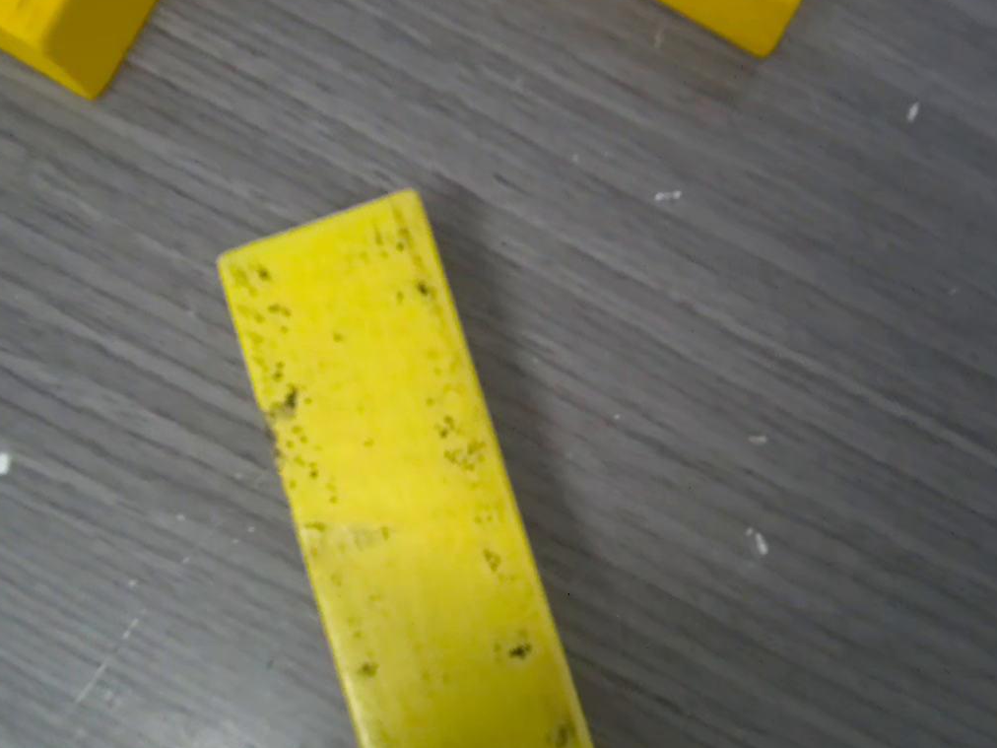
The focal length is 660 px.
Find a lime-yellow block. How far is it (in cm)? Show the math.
Position in the image: (428, 589)
Opposite edges: (315, 593), (523, 530)
Apparent span = √((523 - 315)² + (593 - 530)²) = 217 px
True span ≈ 2.8 cm
Distance = focal length × true span / apparent span = 660 × 2.8 / 217 = 8.5 cm
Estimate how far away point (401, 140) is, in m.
0.11
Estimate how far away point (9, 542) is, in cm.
10.2
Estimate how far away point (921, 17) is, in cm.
10.8
